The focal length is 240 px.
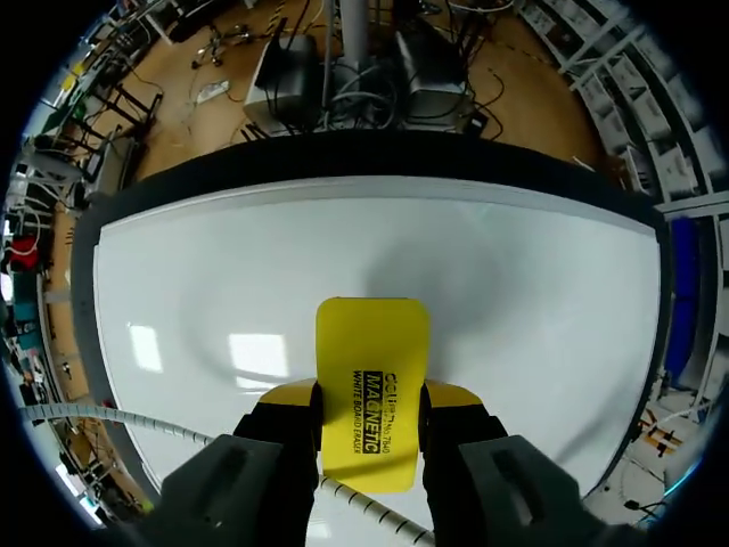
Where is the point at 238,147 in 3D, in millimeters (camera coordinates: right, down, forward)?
(-116, -115, 165)

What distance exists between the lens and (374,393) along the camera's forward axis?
0.293ft

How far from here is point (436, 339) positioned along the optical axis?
0.166 m

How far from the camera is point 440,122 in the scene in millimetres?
793

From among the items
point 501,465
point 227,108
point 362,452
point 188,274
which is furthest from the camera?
point 227,108

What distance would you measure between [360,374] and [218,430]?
191mm

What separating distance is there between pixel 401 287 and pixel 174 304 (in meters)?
0.195

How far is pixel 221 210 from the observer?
16.0cm

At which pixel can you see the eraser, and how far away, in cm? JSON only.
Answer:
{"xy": [373, 365], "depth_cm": 9.1}

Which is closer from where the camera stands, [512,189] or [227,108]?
[512,189]

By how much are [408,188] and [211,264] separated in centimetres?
16.3

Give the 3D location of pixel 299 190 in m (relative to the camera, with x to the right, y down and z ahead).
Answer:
(-0.052, -0.064, 0.162)

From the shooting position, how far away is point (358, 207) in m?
0.163

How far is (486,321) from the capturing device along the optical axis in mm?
167

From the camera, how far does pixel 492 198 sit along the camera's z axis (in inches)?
6.53

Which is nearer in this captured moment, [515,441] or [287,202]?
[515,441]

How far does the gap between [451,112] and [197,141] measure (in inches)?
50.75

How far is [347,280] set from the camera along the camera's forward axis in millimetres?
164
